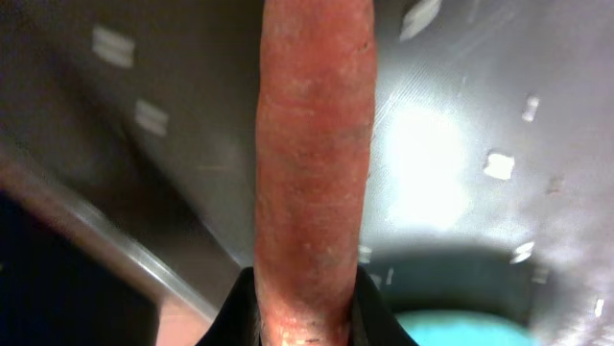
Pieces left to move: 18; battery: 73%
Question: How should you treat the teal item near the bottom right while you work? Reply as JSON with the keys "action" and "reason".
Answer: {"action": "move slowly and avoid bumping it", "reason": "it is close by and could get knocked"}

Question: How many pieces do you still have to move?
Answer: 18 pieces

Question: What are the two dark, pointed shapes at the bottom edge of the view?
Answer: Your gripper's fingertips

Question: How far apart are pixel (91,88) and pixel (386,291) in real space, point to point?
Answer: 10.5 centimeters

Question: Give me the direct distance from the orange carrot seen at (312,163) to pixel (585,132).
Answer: 6.0 centimeters

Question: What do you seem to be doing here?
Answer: Handling a long reddish-orange item

